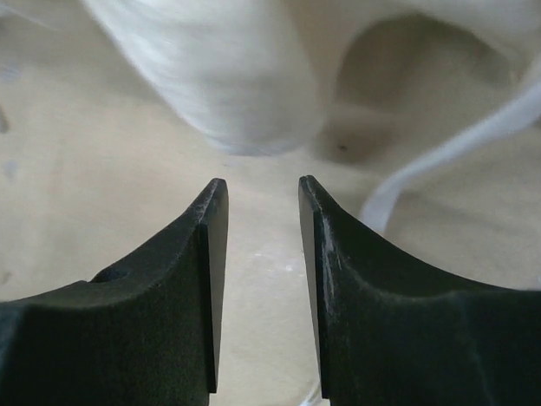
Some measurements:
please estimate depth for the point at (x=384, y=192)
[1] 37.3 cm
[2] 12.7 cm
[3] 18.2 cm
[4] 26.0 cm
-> 3
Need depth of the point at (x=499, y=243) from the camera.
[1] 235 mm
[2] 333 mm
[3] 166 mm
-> 3
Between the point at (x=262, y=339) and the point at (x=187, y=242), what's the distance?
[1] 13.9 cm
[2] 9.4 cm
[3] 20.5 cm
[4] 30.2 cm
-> 1
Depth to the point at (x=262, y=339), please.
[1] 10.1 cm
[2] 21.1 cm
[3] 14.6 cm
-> 2
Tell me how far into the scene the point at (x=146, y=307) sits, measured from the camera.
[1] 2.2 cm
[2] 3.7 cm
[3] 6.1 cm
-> 3
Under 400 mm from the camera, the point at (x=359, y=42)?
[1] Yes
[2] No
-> 1
